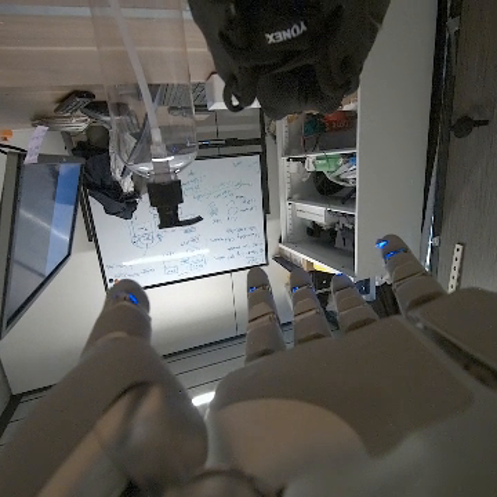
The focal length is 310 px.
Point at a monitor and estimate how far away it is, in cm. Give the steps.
Location: (37, 200)
Endpoints: (26, 307), (44, 157)
Span in pixels = sqrt((44 - 26)^2 + (307 - 157)^2) = 151 px
True span: about 35.8 cm
Distance from the camera = focal length * true span / span in pixels = 310 * 35.8 / 151 = 73.5 cm
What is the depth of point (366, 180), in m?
1.566
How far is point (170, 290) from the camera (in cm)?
249.0
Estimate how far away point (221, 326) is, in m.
2.712
